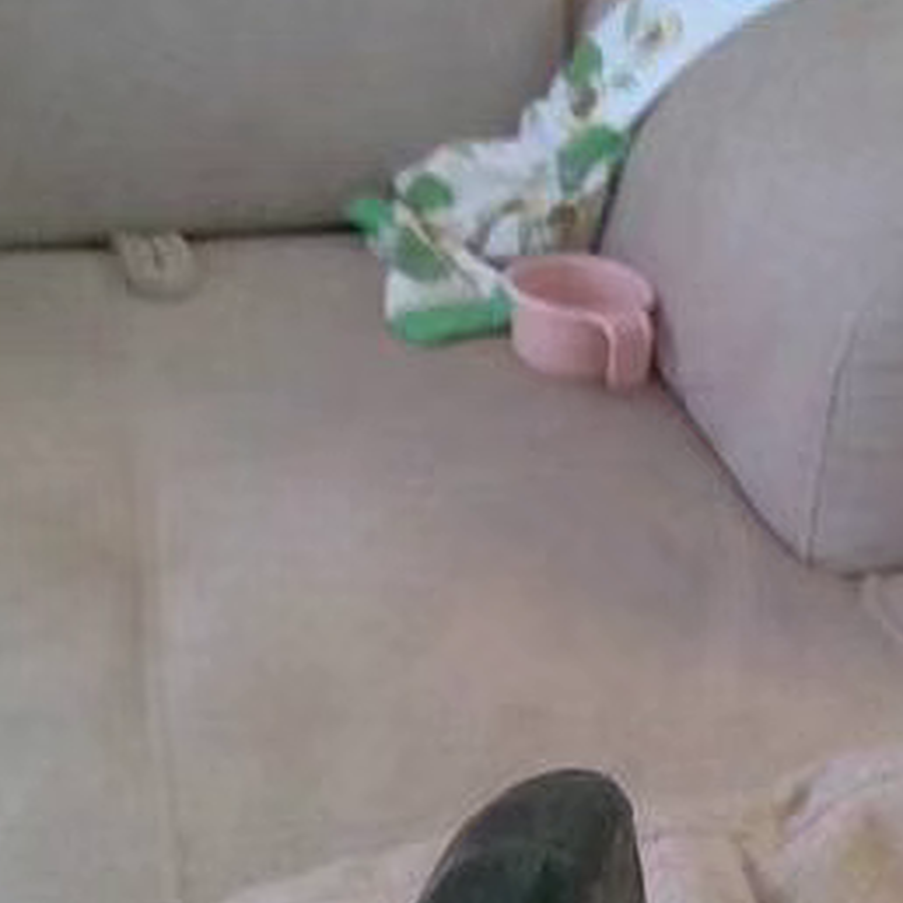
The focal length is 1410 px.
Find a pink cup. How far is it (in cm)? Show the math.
Position in the image: (582, 306)
Endpoints: (512, 322), (649, 322)
Size in the image = 649 - 512 = 137 px
Real size ≈ 7.1 cm
Distance from the camera = focal length * real size / size in the image = 1410 * 7.1 / 137 = 73.1 cm
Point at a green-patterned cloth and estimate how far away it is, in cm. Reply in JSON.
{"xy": [474, 208], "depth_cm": 80.8}
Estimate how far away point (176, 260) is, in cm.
78.8
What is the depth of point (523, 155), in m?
0.809
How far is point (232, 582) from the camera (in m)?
0.553
